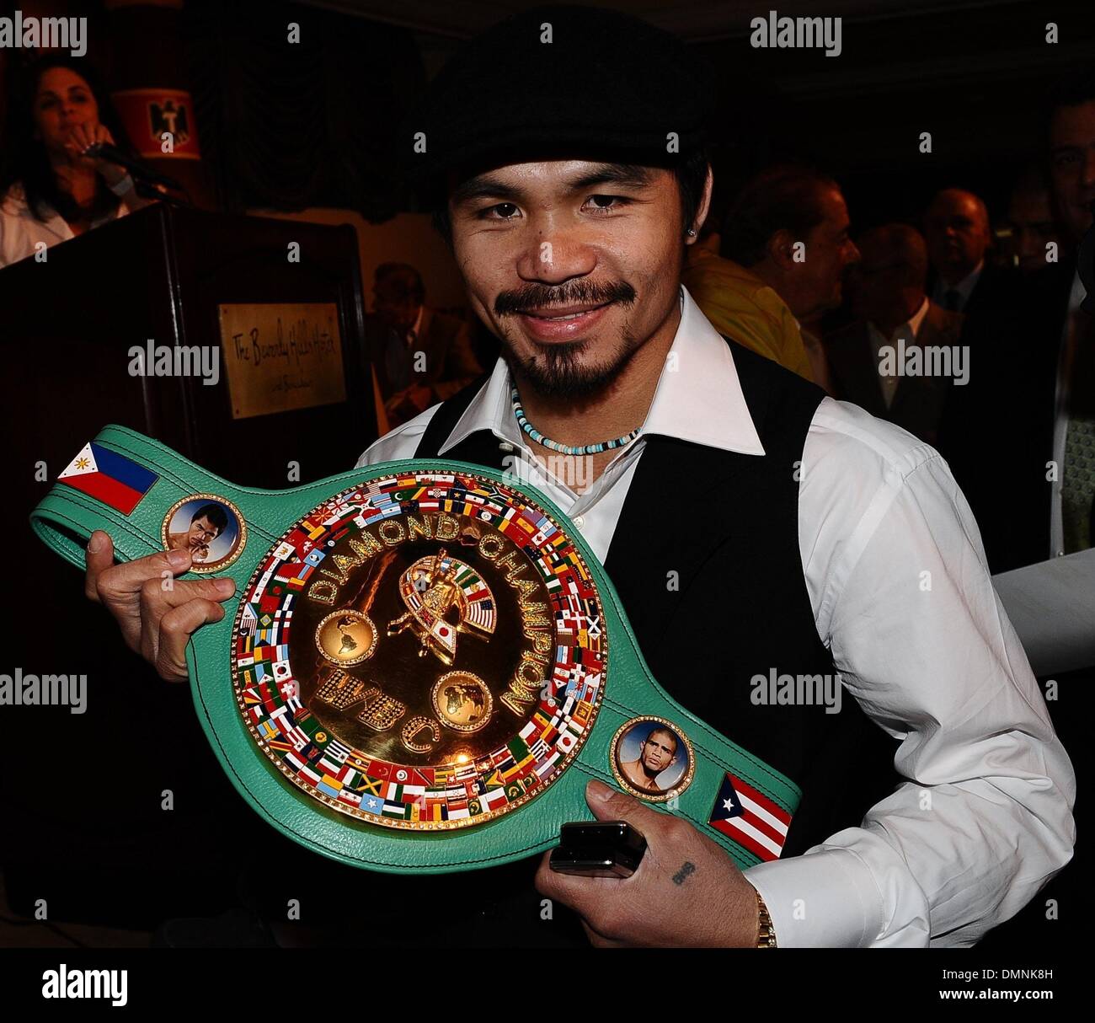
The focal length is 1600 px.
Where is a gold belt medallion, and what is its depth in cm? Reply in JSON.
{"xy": [419, 650], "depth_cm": 84.7}
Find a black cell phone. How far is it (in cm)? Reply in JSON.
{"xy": [598, 848], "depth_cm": 76.8}
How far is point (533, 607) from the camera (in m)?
0.85
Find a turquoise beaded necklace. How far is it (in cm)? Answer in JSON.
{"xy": [564, 446], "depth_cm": 100.7}
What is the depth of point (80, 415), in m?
1.46
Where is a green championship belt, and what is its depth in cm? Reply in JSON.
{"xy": [414, 661], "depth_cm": 84.5}
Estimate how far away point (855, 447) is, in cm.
90.9
